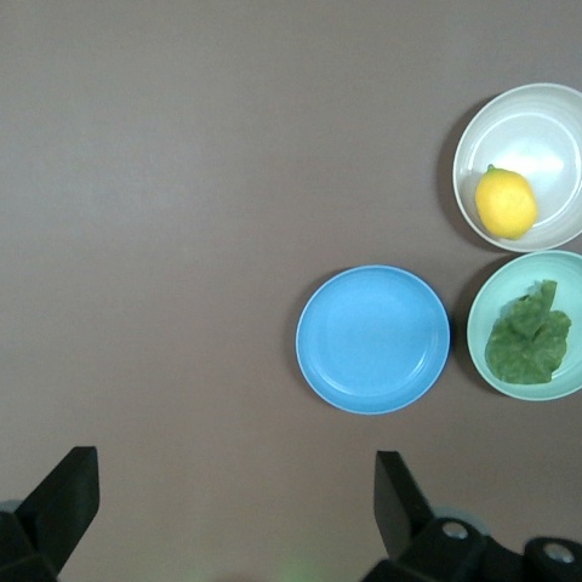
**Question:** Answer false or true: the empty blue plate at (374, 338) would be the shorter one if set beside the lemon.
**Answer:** false

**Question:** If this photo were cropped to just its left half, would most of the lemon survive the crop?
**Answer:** no

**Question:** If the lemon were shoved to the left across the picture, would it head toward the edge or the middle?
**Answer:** the middle

